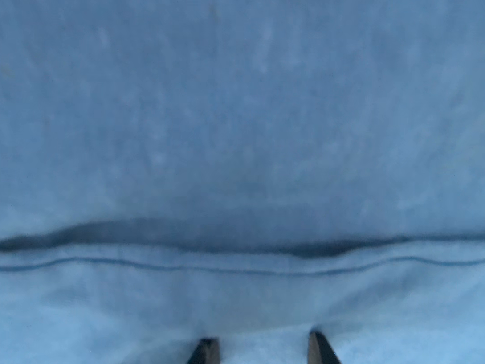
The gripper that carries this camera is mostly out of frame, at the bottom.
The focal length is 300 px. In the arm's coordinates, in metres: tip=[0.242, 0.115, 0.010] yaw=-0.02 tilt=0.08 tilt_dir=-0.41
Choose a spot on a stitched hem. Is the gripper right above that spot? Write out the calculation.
Stitched hem: at (275, 267)
Where the gripper would land: (270, 348)
Gap right in the image ≈ 0.000 m
Gap up in the image ≈ 0.033 m
Image right, in the arm's axes = (cos(yaw), sin(yaw)) = (cos(-0.02), sin(-0.02)) = (1.000, -0.020)
Image up, in the arm's axes = (-sin(yaw), cos(yaw)) = (0.020, 1.000)
Move = gap right × image right + gap up × image up = 0.000 × (1.000, -0.020) + 0.033 × (0.020, 1.000) = (0.001, 0.033) m
Goal = tip + move = (0.242, 0.115) + (0.001, 0.033) = (0.243, 0.148) m
Distance to move = √(0.001² + 0.033²) = 0.033 m
Lined up (within 0.02 m)? 0.033 ≥ 0.02, so no
